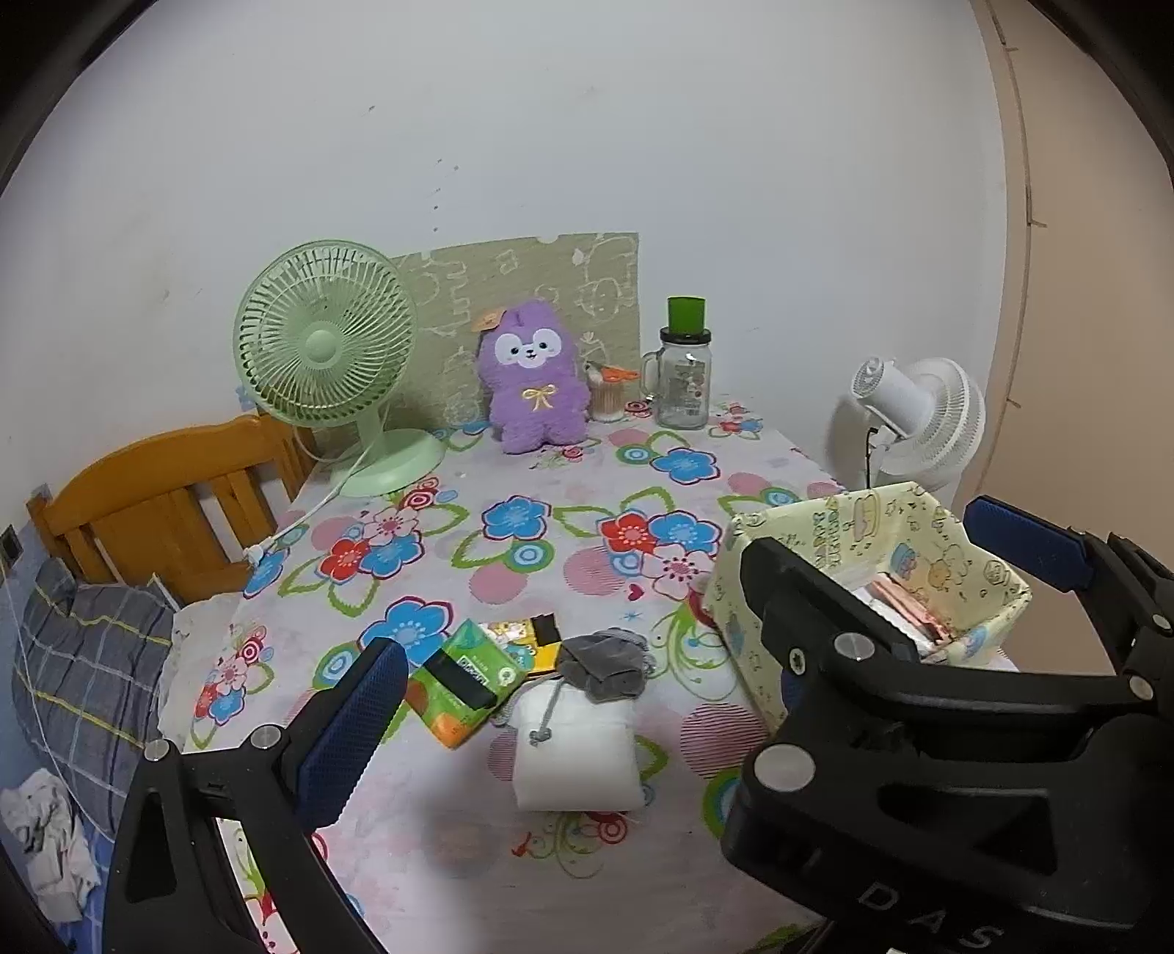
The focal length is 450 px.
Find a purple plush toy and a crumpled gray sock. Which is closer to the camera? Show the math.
Purple plush toy: pixel (534, 375), depth ≈ 57.4 cm
Crumpled gray sock: pixel (606, 661), depth ≈ 26.5 cm
Comparison: 26.5 < 57.4
Answer: crumpled gray sock
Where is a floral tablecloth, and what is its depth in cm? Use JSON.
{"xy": [514, 529], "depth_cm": 46.1}
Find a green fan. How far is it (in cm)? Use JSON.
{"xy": [331, 346], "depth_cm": 38.6}
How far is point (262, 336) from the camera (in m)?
0.358
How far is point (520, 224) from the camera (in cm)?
55.8
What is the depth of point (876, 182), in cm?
57.9
